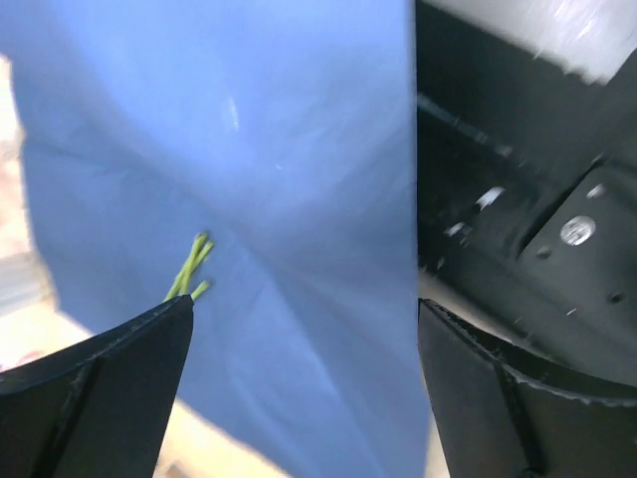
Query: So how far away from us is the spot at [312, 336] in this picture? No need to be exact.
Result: 33 cm
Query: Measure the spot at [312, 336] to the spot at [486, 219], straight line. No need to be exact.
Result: 17 cm
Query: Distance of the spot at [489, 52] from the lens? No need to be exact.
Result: 20 cm
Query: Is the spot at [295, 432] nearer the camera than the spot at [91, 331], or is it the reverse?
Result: The spot at [295, 432]
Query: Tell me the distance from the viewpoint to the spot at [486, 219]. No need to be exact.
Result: 23 cm
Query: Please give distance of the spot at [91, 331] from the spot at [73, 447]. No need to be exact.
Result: 56 cm
